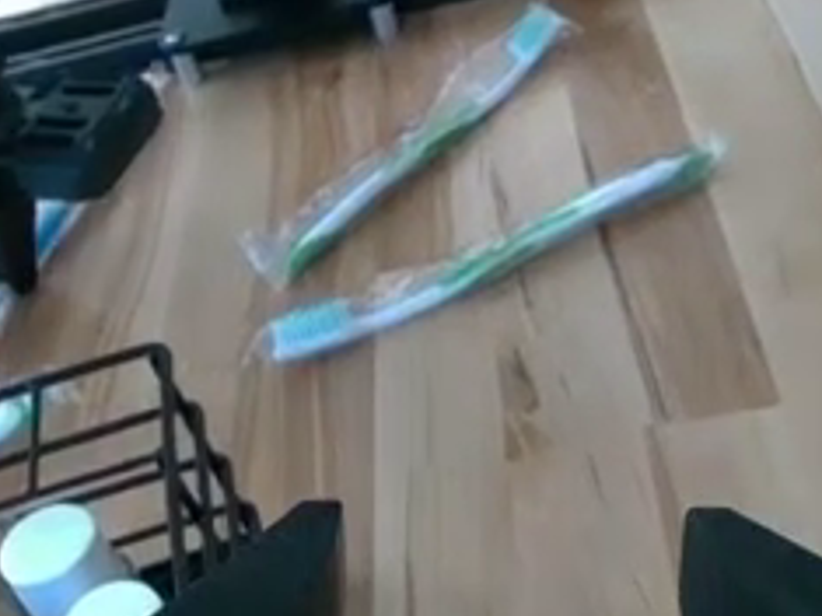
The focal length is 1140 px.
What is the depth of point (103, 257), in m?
0.503
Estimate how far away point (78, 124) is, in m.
0.414
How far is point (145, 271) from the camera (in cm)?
48.8
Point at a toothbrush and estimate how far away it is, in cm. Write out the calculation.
Position in the image: (337, 320)
Opposite edges: (268, 349), (714, 164)
Span in the image = √((714 − 268)² + (349 − 164)²) = 483 px
Physical span ≈ 18.7 cm
Depth = focal length × physical span / span in the image = 1140 × 18.7 / 483 = 44.1 cm
